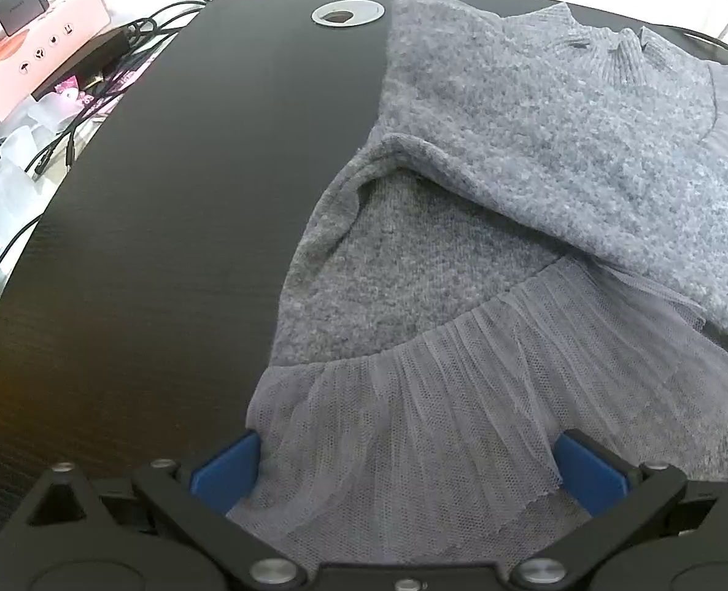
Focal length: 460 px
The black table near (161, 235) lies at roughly 195 millimeters from the camera.
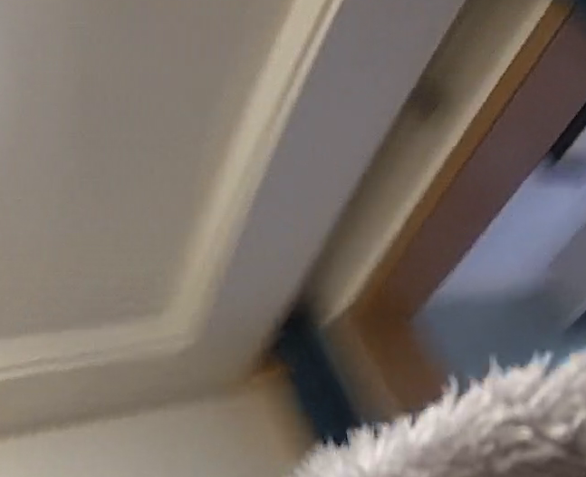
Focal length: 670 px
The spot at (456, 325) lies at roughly 2396 millimeters from the camera.
